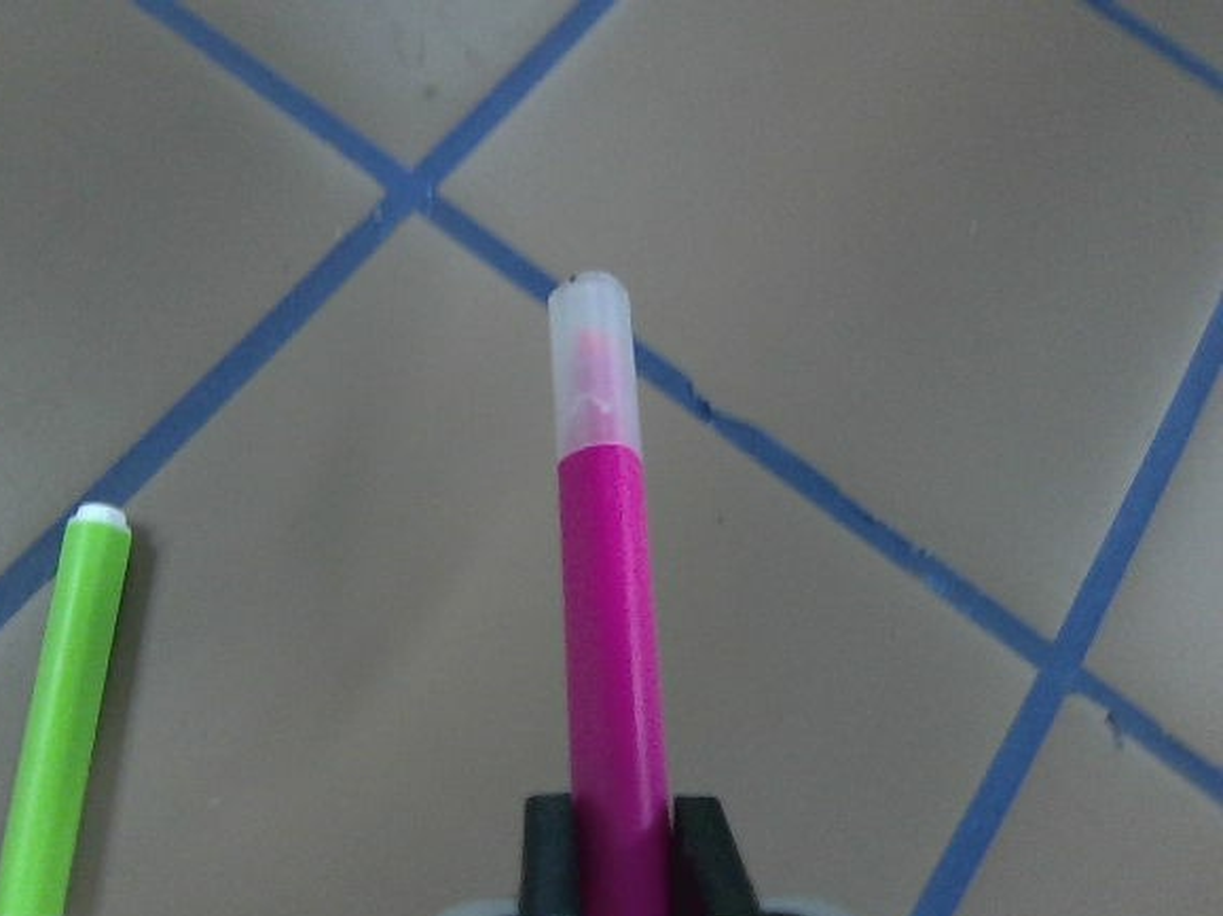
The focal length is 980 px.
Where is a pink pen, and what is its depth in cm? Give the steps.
Pixel: (618, 771)
Edge pixels: (567, 647), (654, 643)
Size in the image = √((654 − 567)² + (647 − 643)²) = 87 px
Physical size ≈ 1.4 cm
Depth = focal length × physical size ÷ size in the image = 980 × 1.4 ÷ 87 = 15.8 cm
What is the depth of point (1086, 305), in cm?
32.7
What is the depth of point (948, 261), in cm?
32.5
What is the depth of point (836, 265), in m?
0.319
